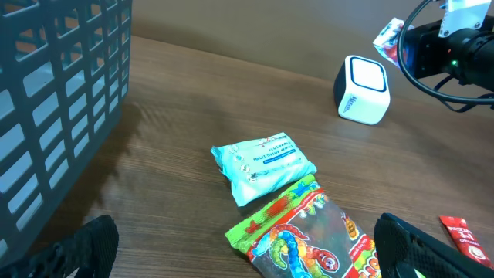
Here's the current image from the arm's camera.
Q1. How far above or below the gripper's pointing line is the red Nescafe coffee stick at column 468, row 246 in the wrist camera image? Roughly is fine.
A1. down: 0.18 metres

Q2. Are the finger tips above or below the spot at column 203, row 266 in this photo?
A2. above

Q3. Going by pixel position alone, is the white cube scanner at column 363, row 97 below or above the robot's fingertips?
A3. above

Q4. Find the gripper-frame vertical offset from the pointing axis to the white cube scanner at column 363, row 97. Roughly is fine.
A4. down: 0.06 metres

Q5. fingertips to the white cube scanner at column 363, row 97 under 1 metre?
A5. yes

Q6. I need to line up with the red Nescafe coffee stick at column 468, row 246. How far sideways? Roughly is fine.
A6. right: 0.27 metres

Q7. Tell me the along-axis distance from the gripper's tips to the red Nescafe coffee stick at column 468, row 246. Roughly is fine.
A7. 0.14 metres

